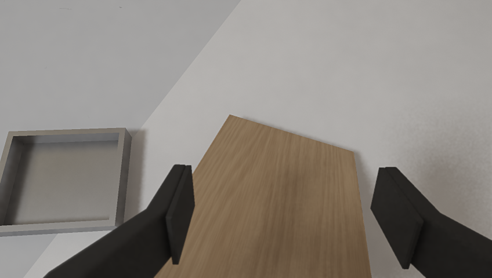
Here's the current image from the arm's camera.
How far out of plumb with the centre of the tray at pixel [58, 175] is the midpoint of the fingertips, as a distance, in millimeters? 136
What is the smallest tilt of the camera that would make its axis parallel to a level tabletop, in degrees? 65
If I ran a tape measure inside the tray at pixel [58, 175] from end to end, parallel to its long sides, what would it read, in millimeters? 72
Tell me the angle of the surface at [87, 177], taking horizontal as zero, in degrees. 0
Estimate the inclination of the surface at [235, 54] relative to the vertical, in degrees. 90
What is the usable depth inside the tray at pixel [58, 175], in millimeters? 13
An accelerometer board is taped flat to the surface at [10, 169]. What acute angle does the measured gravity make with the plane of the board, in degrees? 0
